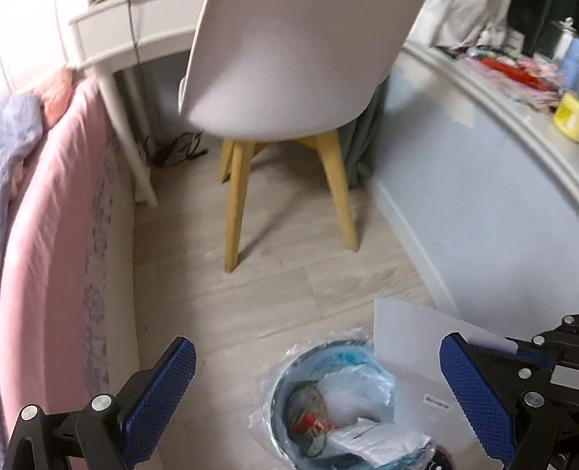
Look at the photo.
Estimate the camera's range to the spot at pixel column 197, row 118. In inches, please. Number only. 21.6
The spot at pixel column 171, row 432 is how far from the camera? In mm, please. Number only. 597
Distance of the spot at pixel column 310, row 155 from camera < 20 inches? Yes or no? no
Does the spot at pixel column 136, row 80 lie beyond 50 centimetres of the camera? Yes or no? yes
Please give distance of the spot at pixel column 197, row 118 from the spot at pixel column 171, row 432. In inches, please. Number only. 29.0
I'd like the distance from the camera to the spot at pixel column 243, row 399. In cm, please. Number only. 65.8
